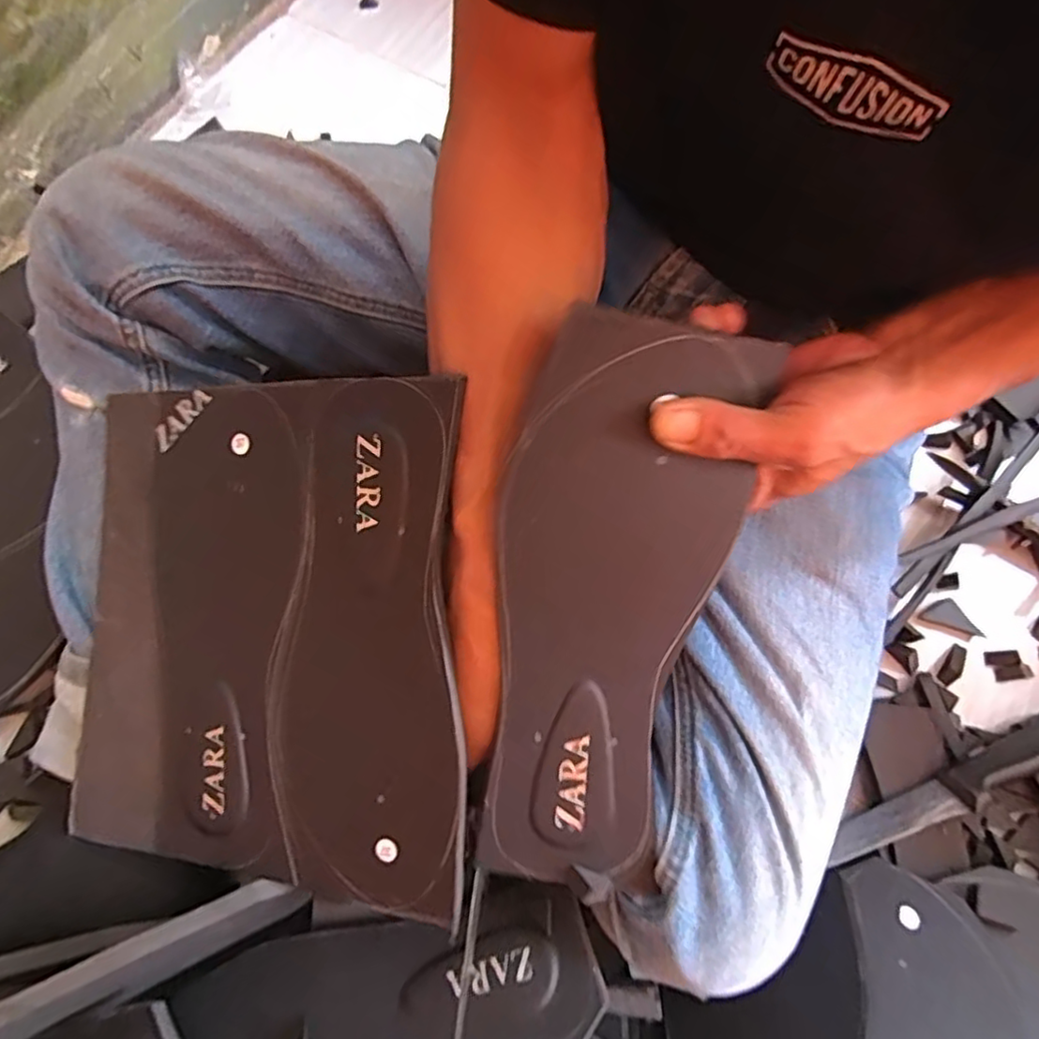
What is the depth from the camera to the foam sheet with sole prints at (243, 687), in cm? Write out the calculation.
Edge pixels: (333, 378), (333, 900)
True size across the line of sight: about 27.1 cm
Size in the image = 900 - 378 = 522 px
Focal length: about 630 px
Distance = focal length * true size / size in the image = 630 * 27.1 / 522 = 32.7 cm
